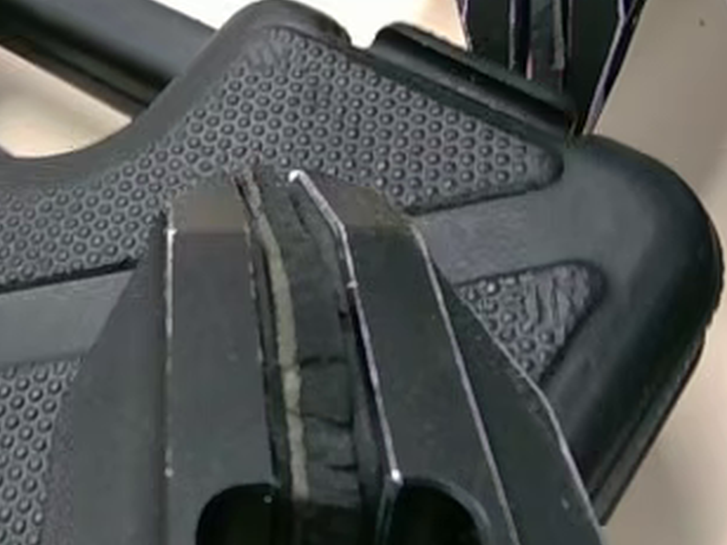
The picture puts the spot at pixel (95, 345) at a depth of 0.07 m.
Out of the spot at pixel (506, 147) and the spot at pixel (86, 435), the one further from the camera is the spot at pixel (506, 147).
The picture puts the spot at pixel (152, 64) at a depth of 0.15 m.
The distance between the camera and the spot at pixel (421, 263) comes out to 0.07 m.
The camera is separated from the spot at pixel (265, 338) by 0.06 m.
